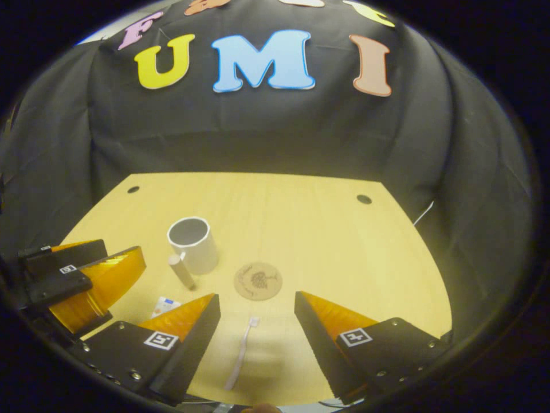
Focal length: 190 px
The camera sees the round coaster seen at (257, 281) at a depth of 288 mm.
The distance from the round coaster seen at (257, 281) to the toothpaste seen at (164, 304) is 171 mm.
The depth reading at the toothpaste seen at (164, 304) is 224 mm.
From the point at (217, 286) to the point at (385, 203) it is 548 mm.
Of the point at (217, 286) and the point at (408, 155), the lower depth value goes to the point at (217, 286).
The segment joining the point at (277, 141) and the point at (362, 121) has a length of 317 mm.
